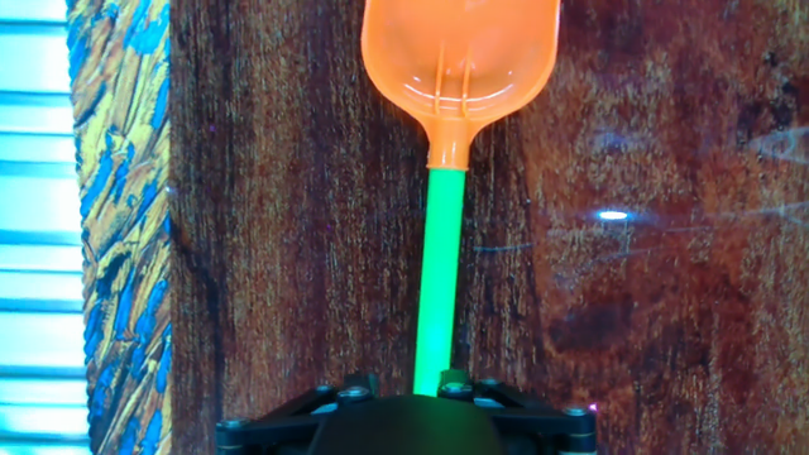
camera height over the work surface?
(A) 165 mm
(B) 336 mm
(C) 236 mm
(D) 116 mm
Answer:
B
